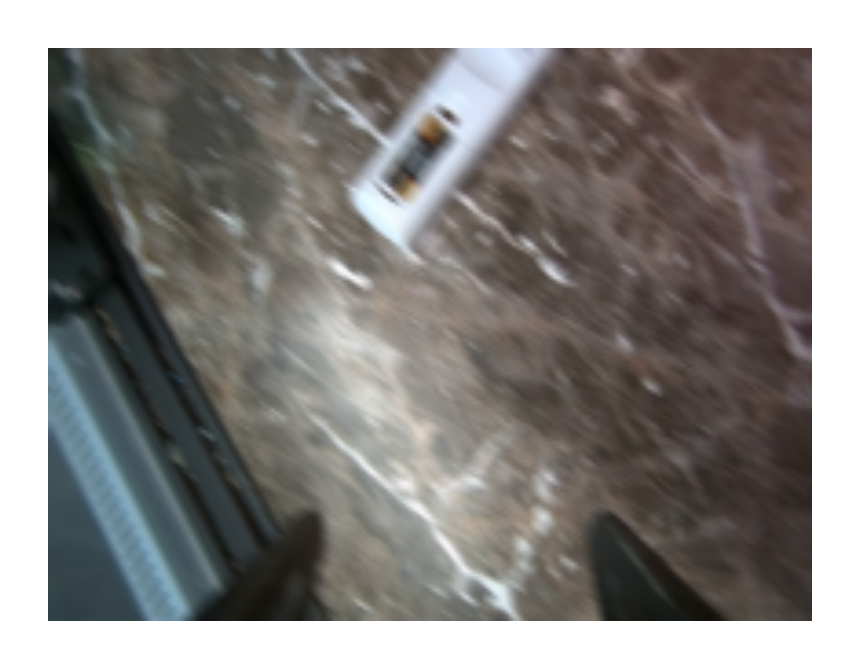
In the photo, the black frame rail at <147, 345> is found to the left of the gripper.
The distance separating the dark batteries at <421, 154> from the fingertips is 18.9 centimetres.
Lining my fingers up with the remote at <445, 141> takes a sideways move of 0.2 centimetres left.
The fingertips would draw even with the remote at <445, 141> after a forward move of 16.0 centimetres.
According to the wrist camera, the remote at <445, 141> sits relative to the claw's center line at 10.3 centimetres up.
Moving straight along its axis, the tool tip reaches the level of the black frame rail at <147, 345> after 16.1 centimetres.
